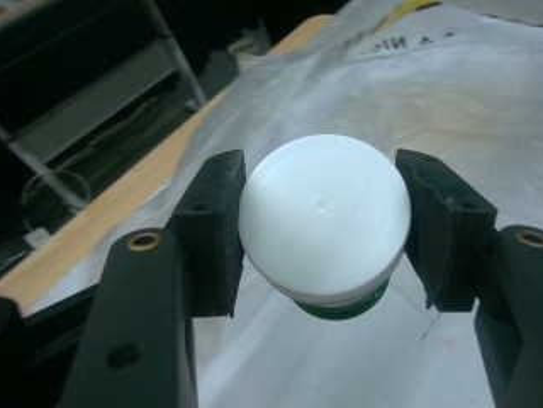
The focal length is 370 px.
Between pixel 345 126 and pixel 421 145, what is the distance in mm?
78

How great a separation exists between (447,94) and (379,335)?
0.803 feet

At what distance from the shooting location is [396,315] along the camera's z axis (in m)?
0.22

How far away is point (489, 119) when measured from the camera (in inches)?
11.83

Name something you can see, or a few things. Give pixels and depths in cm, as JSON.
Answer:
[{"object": "cap", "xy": [326, 215], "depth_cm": 7.6}]

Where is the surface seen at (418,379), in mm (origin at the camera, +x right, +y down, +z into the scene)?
(79, 95, 192)

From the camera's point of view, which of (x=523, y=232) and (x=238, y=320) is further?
(x=238, y=320)

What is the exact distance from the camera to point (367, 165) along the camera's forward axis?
7.8 centimetres

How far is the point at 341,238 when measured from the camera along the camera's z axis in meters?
0.07

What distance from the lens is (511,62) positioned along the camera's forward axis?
34.3 cm

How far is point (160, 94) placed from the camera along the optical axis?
6.919 ft

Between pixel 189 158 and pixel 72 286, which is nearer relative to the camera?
pixel 72 286

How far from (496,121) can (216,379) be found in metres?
0.29

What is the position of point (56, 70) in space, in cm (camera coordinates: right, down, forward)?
(-80.2, -50.0, 144.3)

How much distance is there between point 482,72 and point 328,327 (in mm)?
293

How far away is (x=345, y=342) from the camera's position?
0.719 feet

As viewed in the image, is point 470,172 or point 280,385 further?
point 470,172

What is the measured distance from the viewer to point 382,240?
2.83 inches
